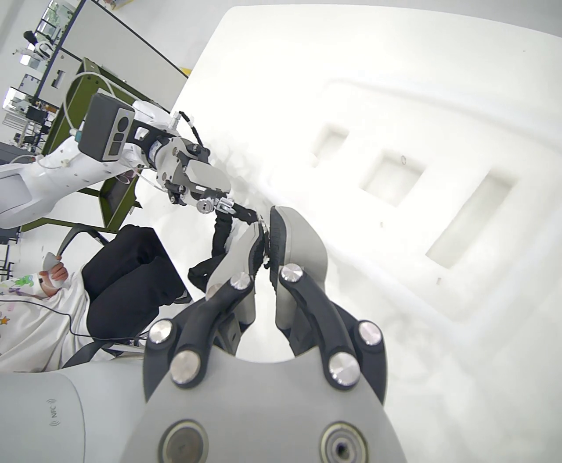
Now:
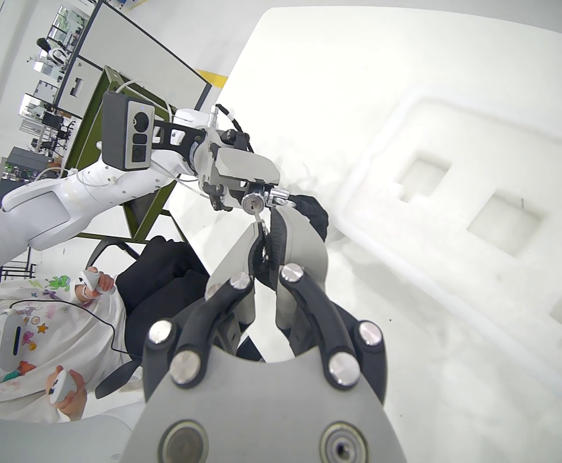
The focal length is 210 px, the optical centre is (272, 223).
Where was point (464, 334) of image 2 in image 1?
[366, 287]
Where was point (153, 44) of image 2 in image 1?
[137, 41]
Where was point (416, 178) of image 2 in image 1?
[325, 148]
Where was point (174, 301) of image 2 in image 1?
[141, 288]
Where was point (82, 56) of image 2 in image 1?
[64, 49]
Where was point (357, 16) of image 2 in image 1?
[299, 12]
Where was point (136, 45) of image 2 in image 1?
[120, 41]
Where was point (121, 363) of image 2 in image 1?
[80, 346]
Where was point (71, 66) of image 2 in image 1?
[54, 58]
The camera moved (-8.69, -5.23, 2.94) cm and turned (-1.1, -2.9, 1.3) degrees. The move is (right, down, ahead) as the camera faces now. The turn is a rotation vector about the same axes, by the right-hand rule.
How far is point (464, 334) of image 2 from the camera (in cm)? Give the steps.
Same point in image 1: (366, 287)
Lens distortion: too large to triangulate
Depth by eye ≈ 21.0 cm
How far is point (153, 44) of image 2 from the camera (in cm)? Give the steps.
Same point in image 1: (137, 41)
Lens distortion: too large to triangulate
Depth by eye ≈ 148.1 cm
